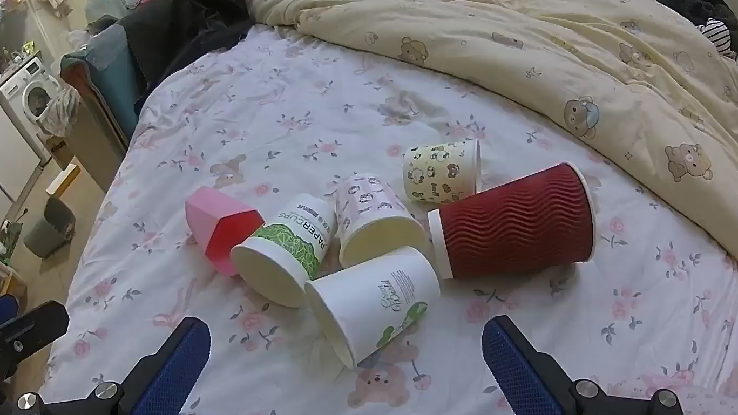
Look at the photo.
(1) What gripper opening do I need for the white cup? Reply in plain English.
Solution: Looks like 56 mm.
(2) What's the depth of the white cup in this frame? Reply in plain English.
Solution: Approximately 208 mm.
